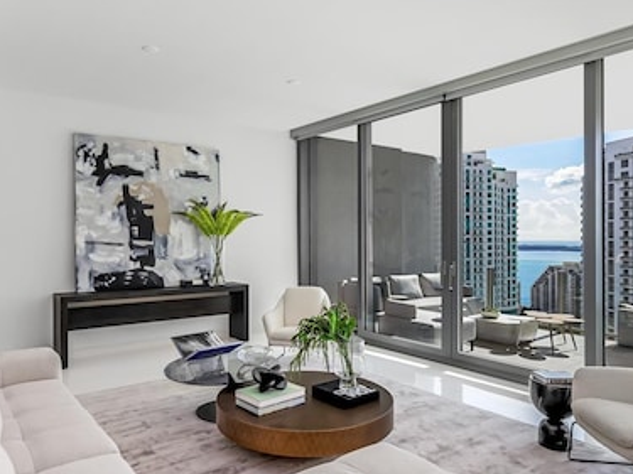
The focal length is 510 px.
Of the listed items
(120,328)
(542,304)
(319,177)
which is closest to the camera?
(542,304)

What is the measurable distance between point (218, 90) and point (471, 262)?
2965mm

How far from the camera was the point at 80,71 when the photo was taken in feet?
14.1

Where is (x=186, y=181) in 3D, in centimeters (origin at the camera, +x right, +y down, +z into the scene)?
(-153, -65, 582)

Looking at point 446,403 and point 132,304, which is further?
point 132,304

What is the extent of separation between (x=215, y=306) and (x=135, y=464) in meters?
3.07

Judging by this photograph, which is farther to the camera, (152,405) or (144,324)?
(144,324)

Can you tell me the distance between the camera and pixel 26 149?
193 inches

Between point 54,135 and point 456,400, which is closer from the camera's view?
point 456,400

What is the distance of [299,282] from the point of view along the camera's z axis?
6880mm

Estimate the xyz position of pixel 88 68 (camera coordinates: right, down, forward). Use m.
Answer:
(-1.95, -1.44, 4.23)

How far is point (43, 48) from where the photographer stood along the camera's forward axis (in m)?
3.76

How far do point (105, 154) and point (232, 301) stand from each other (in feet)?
7.09

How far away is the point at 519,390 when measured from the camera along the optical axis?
13.7ft

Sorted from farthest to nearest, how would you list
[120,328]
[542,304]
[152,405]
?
[120,328]
[542,304]
[152,405]

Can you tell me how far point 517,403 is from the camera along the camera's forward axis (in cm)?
382

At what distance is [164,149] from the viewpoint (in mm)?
5661

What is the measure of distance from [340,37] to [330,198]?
3.07 metres

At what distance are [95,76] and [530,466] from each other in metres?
4.46

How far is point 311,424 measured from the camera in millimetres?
2594

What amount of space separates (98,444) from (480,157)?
4120 millimetres

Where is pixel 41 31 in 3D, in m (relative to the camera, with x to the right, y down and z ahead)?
(-1.93, -1.44, 3.45)

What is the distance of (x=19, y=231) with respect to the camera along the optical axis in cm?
486
